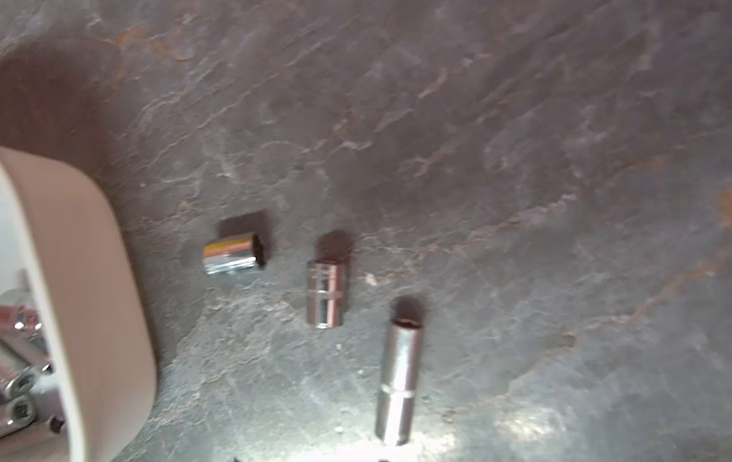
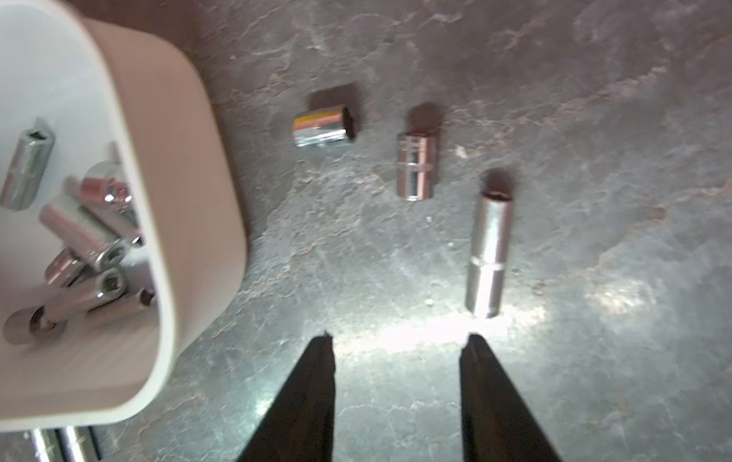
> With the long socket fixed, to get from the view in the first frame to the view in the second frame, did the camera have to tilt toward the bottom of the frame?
yes
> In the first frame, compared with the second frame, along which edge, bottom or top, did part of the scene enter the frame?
top
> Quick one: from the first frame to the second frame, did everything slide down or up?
up
